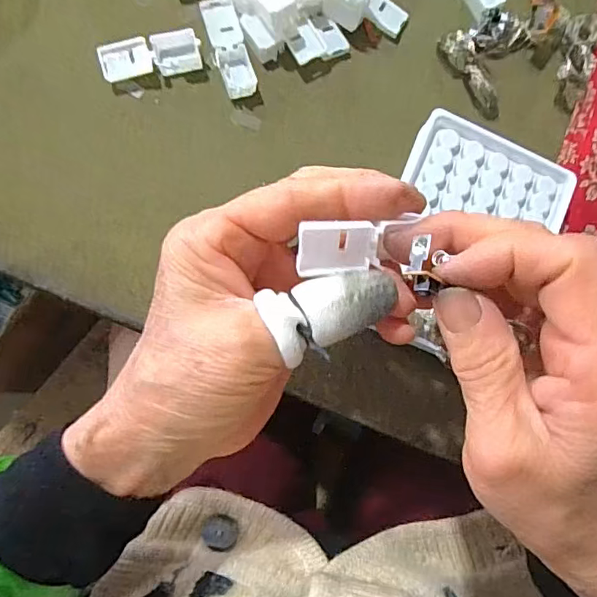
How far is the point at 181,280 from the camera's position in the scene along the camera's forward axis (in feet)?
0.60

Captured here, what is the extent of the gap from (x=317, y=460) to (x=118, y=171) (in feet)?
0.94

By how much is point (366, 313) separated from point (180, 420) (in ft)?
0.25

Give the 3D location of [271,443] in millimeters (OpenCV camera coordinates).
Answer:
(-24, 129, 441)

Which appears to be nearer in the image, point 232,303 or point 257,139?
point 232,303

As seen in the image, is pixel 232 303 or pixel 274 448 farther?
pixel 274 448

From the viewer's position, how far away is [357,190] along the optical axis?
0.591 ft

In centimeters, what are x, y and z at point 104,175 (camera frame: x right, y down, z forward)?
(-11.1, -6.9, 31.0)

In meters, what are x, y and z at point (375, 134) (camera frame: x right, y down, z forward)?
(0.049, -0.101, 0.326)

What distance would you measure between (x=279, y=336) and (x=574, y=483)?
105 millimetres

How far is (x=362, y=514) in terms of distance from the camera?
17.18 inches

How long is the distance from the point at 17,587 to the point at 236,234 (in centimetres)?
17.0

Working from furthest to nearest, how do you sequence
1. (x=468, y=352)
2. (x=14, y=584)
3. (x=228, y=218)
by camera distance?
(x=14, y=584) > (x=228, y=218) > (x=468, y=352)

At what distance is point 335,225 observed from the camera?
179 mm

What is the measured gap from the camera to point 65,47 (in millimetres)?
324

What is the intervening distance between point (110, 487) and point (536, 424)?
0.528ft

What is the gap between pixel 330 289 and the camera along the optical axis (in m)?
0.18

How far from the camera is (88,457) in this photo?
19.6 cm

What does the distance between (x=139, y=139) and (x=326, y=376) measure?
0.18 m

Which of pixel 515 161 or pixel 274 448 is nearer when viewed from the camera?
pixel 515 161

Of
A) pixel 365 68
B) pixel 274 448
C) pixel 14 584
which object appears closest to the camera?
pixel 14 584

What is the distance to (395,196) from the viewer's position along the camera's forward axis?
180mm

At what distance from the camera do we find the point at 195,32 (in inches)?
12.47
